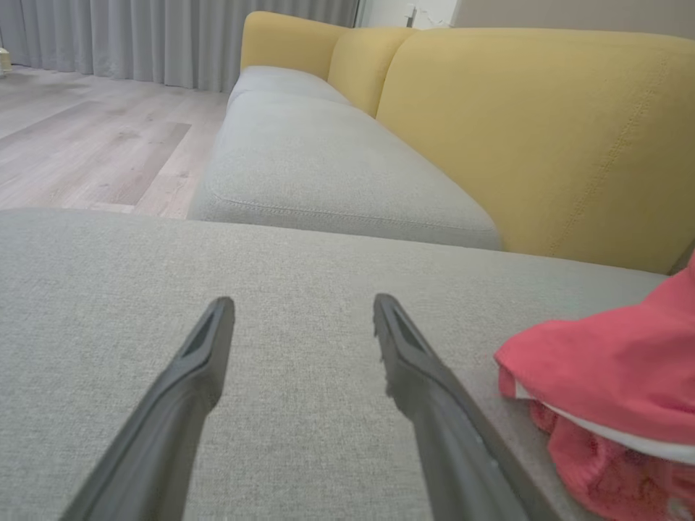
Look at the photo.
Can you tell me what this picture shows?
A gripper is held over a grey sofa seat with yellow backrests, with red fabric on the right and a pale wood-look floor and grey curtains behind.
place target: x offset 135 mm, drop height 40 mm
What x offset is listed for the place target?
135 mm
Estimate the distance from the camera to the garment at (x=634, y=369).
About 183 mm.
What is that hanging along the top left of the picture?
It is a grey curtain with vertical folds.
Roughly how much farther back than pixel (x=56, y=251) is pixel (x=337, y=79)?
About 1984 mm.
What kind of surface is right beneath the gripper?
It is a grey fabric seat cushion.
